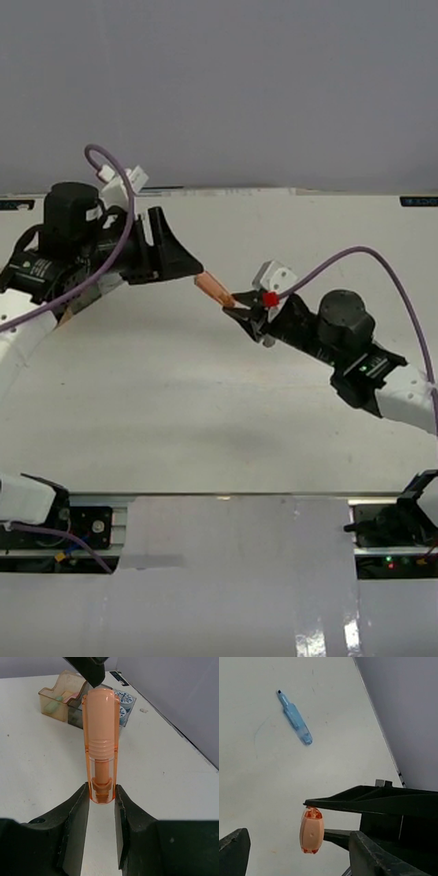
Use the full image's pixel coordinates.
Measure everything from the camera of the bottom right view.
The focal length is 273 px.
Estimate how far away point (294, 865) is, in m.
0.506
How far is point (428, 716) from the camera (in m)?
0.693
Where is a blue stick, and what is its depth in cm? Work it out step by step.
Pixel: (294, 718)
Endpoints: (278, 691), (310, 743)
Apparent span = sqrt((310 - 278)**2 + (743 - 691)**2) = 61 px
Actual span ~ 11.6 cm
Depth = focal length * actual span / apparent span = 273 * 11.6 / 61 = 51.9 cm
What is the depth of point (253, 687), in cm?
48.0
